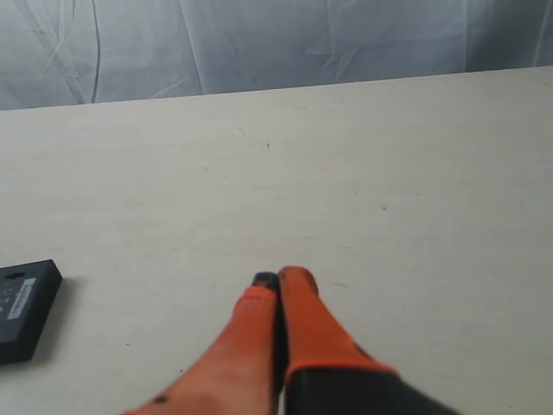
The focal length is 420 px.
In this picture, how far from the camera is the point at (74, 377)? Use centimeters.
29.0
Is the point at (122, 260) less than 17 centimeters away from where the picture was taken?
No
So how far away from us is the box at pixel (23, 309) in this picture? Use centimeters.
32.6
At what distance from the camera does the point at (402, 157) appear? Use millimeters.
482
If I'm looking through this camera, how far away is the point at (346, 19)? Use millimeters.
720
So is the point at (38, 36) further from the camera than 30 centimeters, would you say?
Yes
